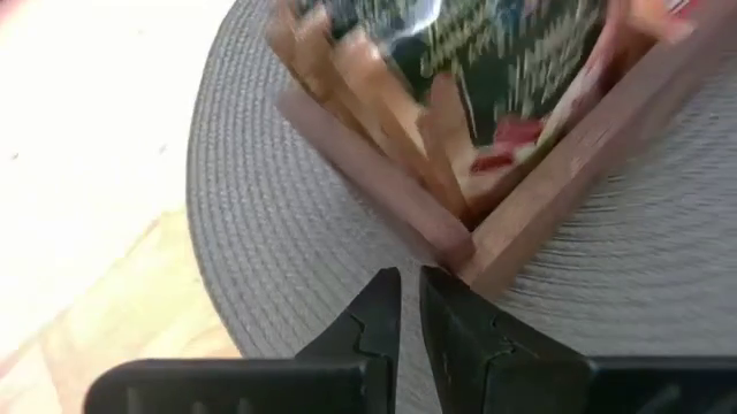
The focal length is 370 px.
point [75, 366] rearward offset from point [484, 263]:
0.079 metres.
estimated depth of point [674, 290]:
0.120 metres.
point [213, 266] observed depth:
0.176 metres.
